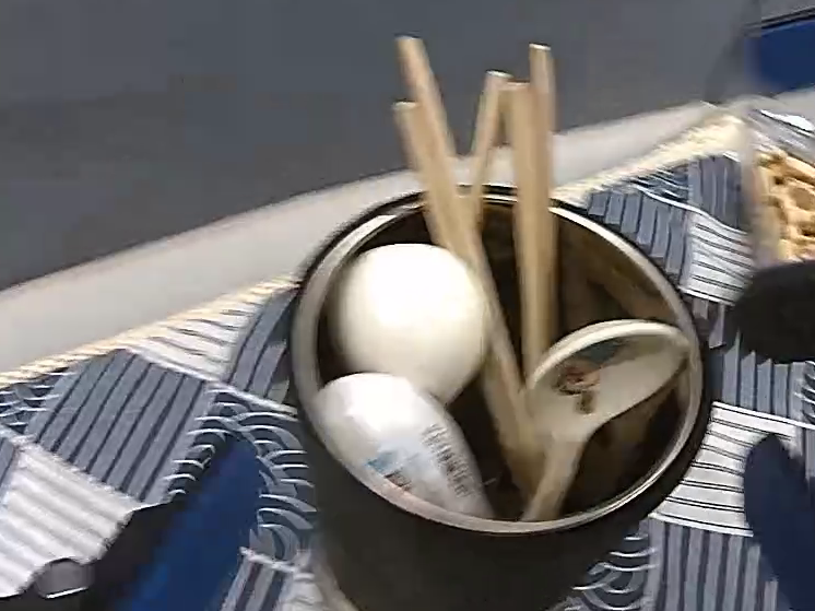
In a 1x2 grid whose cells are indexed by decreasing x, which cell contains the cartoon spoon @ <597, 392>, column 1 or column 0?
Answer:
column 0
Is a right pan the correct fix for the cartoon spoon @ <597, 392> being off-centre?
Answer:
yes
If the gripper ignored the item closer to the image's top edge, which of the plain round spoon @ <408, 316> or the dark metal cup would it pick?
Answer:
the dark metal cup
If the photo is rotated 90 degrees clockwise, which ends up farther right: the dark metal cup or the plain round spoon @ <408, 316>?
Answer:
the plain round spoon
